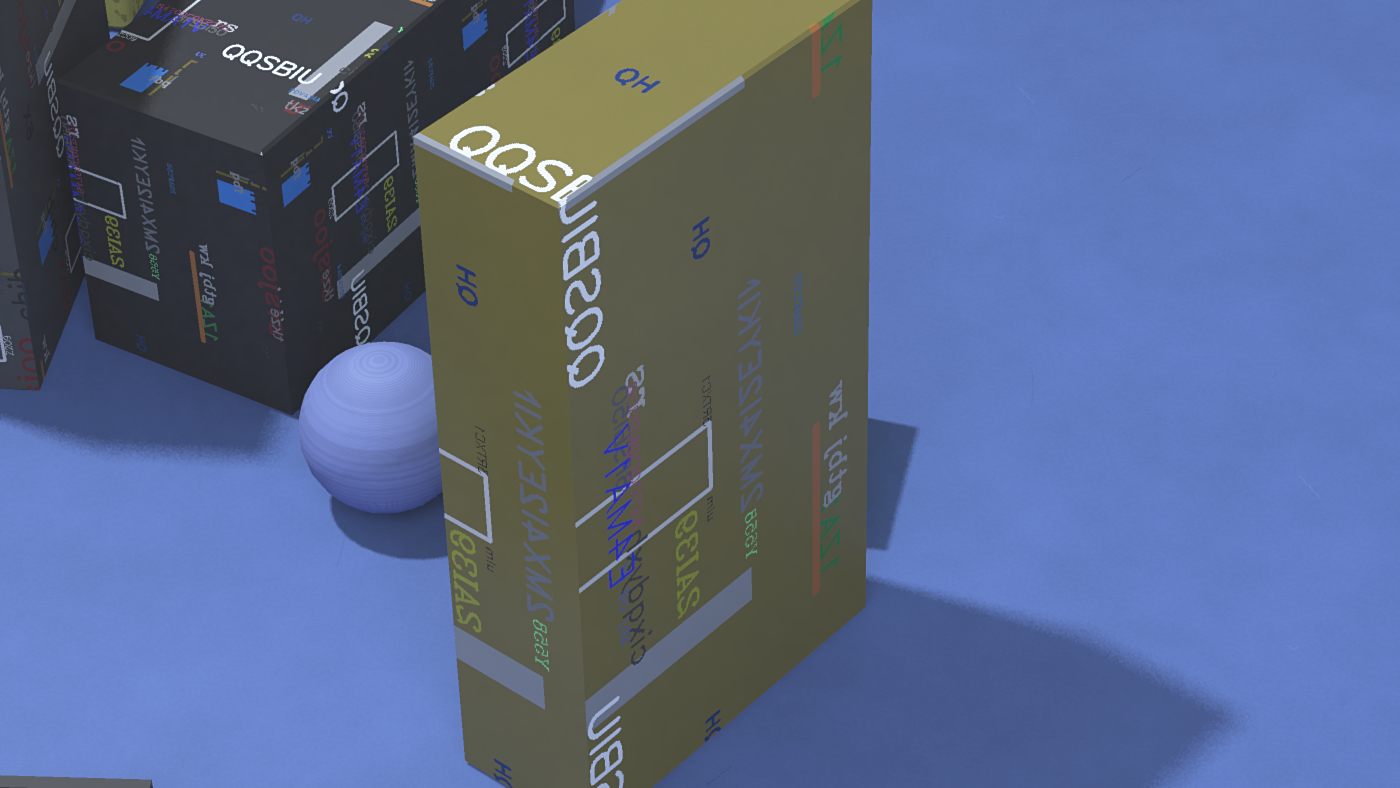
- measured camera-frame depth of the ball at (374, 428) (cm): 84.6
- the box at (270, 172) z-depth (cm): 85.7
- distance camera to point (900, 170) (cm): 97.5
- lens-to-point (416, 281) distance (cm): 93.2
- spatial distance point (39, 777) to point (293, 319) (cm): 15.0
